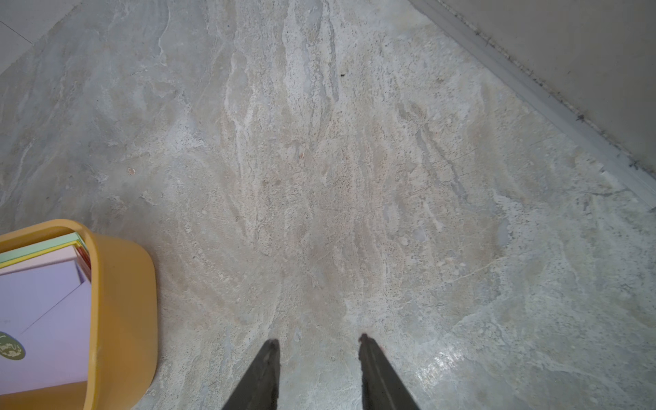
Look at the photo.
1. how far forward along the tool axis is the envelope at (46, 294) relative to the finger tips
Still 2.8 in.
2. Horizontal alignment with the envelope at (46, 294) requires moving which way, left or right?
That's left.
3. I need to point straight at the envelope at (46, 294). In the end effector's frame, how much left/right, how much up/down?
Go 8.4 in left and 1.6 in down.
